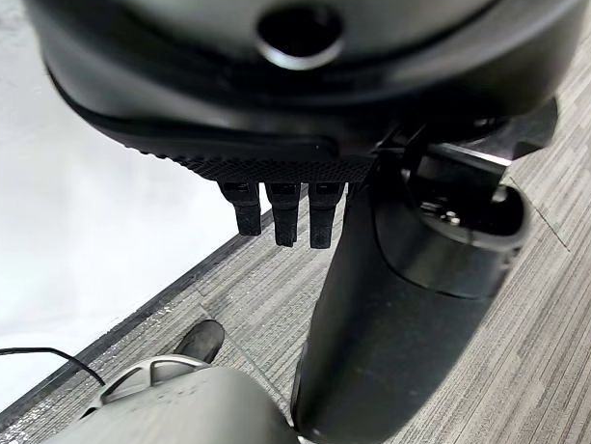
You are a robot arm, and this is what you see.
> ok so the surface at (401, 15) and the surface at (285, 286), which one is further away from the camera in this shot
surface at (285, 286)
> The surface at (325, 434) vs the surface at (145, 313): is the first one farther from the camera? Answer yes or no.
no
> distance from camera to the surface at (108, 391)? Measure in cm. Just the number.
14.5
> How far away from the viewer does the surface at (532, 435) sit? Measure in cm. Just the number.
67.9
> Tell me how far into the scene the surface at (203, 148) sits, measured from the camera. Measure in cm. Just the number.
6.4
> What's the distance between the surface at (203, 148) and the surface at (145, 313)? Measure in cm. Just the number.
58.4
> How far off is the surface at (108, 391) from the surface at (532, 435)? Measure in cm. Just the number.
98.3
